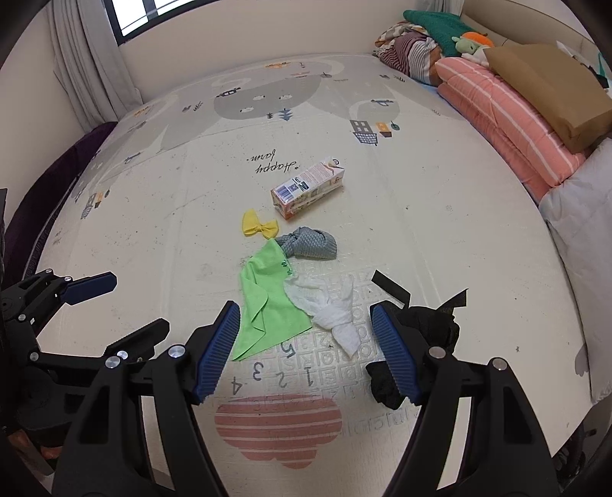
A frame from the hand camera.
**Question:** Depth of the knotted cloth at <311, 247> from the viewer? Use a full sentence.
**Answer:** As far as I can tell, the knotted cloth at <311, 247> is 12.4 inches from the camera.

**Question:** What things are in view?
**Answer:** Carton, yellow bow, cloths, black strapped item, play mat, bedding, gripper

**Question:** Depth to the bow at <259, 226>, please. Tell me briefly.
**Answer:** The depth of the bow at <259, 226> is 14.4 inches.

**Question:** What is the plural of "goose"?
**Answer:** Geese

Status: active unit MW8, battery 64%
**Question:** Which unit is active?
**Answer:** MW8

**Question:** What distance separates the play mat at <440, 199> from the point at <329, 306>? Use a full sentence.
**Answer:** The distance from the play mat at <440, 199> to the point at <329, 306> is 11.1 inches.

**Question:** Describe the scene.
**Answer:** Black gripper arms with blue pads reach over a pale play mat printed with farm drawings. A carton, a yellow bow, several crumpled cloths and a black strapped item lie in the middle. Curtains hang at the back left, and striped pink bedding is piled on the right.

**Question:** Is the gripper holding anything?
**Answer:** No, the visible jaws look empty

